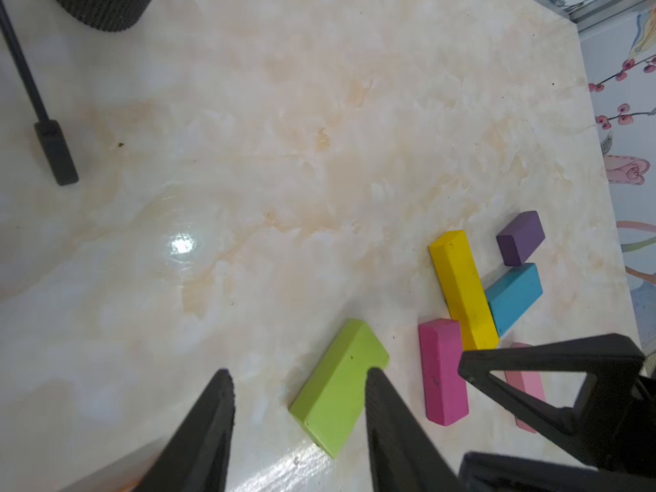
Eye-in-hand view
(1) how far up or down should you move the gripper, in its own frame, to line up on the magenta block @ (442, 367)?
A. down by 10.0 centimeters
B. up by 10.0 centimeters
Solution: A. down by 10.0 centimeters
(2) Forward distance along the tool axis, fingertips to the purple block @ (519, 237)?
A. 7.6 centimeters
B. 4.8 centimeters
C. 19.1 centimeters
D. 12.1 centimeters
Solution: C. 19.1 centimeters
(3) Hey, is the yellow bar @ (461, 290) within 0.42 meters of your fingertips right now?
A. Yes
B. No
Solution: A. Yes
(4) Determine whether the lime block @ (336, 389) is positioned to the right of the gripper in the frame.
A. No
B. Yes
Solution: B. Yes
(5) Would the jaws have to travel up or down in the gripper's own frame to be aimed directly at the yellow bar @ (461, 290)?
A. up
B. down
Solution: B. down
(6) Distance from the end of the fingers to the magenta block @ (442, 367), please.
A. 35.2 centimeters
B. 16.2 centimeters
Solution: B. 16.2 centimeters
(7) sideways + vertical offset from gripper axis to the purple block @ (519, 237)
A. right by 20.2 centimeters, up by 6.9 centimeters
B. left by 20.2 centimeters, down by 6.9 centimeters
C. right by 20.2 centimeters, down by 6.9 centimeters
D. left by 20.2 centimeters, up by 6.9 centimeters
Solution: C. right by 20.2 centimeters, down by 6.9 centimeters
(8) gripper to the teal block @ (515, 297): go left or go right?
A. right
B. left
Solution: A. right
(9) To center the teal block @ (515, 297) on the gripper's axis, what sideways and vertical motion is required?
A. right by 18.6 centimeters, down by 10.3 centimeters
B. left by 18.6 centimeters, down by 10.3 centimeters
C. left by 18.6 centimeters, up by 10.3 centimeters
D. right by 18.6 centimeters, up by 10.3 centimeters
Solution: A. right by 18.6 centimeters, down by 10.3 centimeters
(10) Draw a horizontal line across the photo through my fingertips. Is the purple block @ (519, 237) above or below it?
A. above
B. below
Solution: A. above
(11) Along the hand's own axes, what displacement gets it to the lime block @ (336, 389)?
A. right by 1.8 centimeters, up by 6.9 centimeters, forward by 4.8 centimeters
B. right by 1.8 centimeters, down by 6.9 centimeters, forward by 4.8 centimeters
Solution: B. right by 1.8 centimeters, down by 6.9 centimeters, forward by 4.8 centimeters
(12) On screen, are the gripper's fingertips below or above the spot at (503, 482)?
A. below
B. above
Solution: B. above
